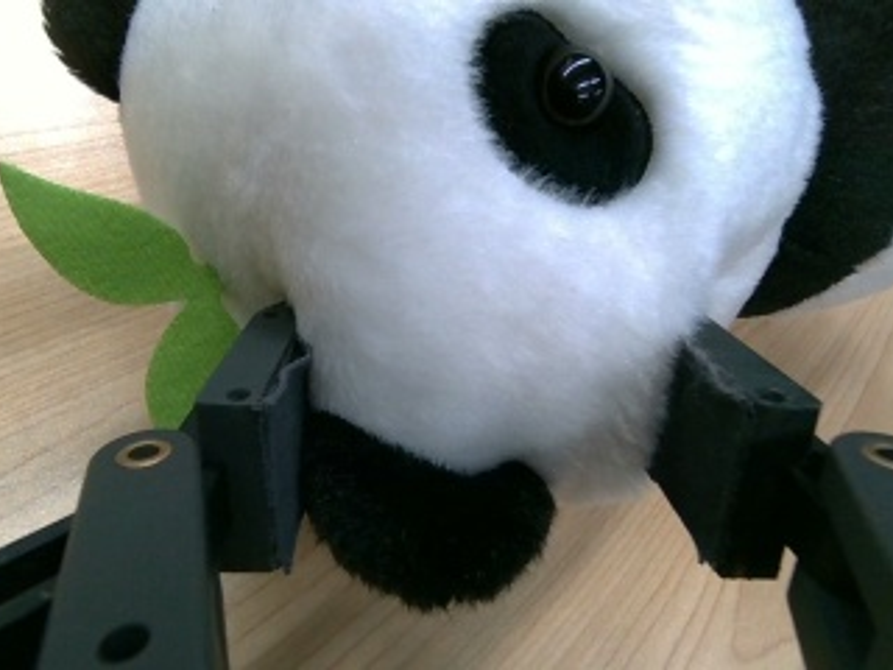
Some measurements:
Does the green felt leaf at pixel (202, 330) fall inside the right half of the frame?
no
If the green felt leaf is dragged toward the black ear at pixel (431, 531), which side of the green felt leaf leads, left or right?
right
